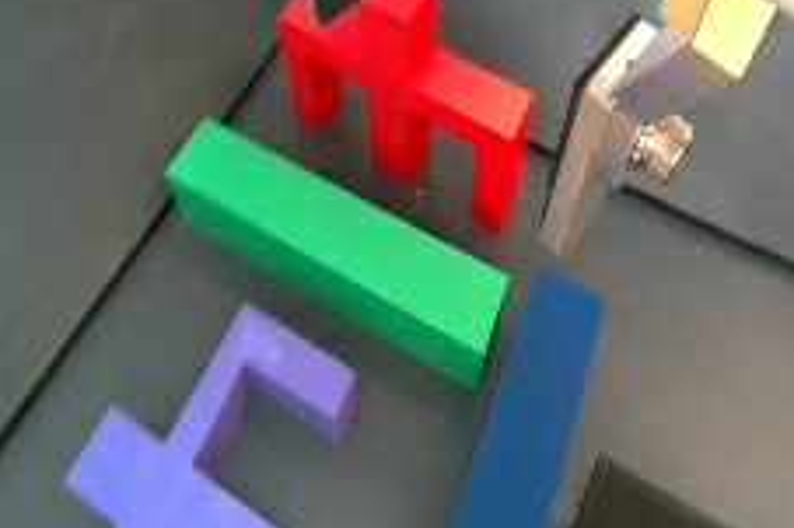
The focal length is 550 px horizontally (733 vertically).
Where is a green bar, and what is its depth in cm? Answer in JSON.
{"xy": [421, 295], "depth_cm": 28.1}
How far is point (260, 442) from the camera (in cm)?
28.4
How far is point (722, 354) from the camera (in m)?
0.303
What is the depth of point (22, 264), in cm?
29.1
